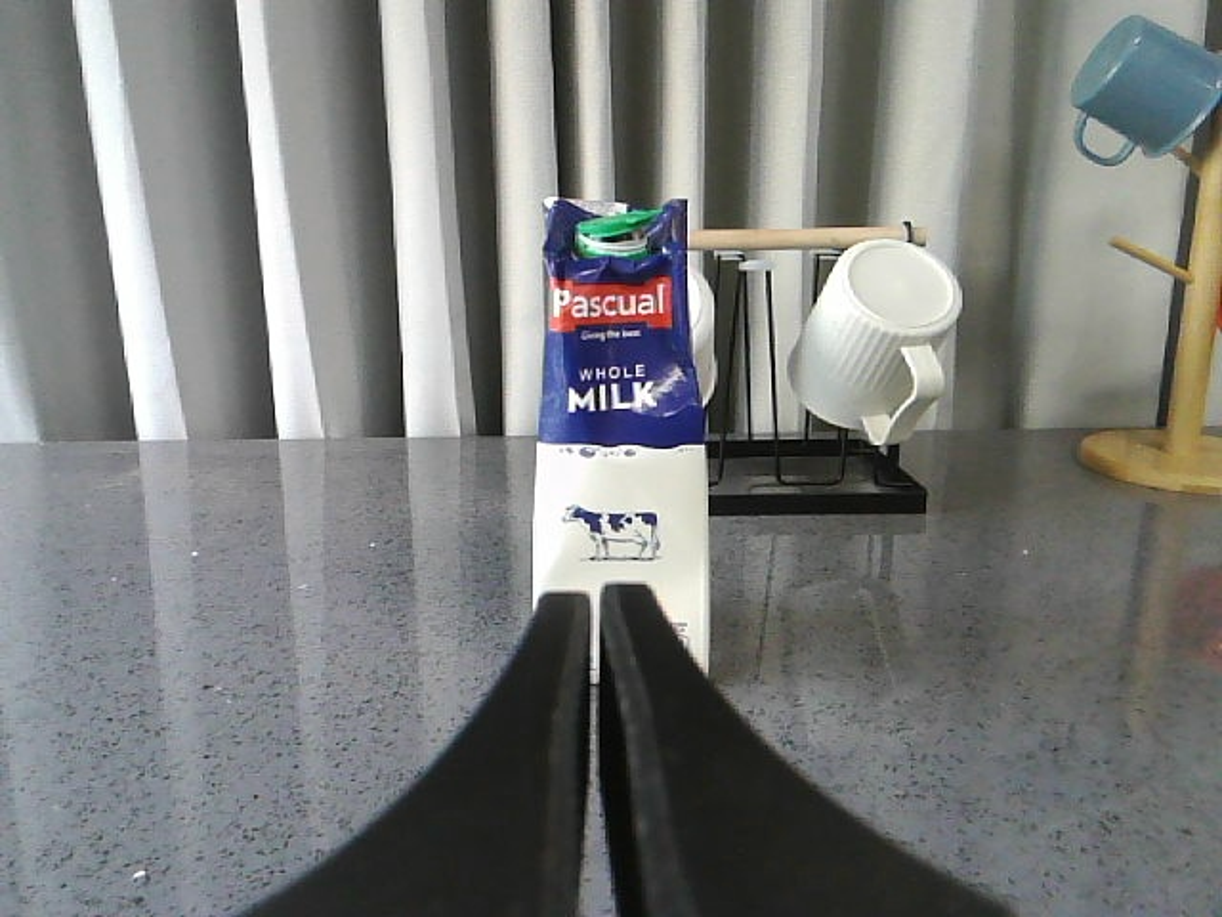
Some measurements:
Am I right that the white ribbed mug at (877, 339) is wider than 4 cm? yes
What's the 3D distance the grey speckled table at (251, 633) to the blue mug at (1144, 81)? 62.8 cm
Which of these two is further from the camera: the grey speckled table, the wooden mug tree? the wooden mug tree
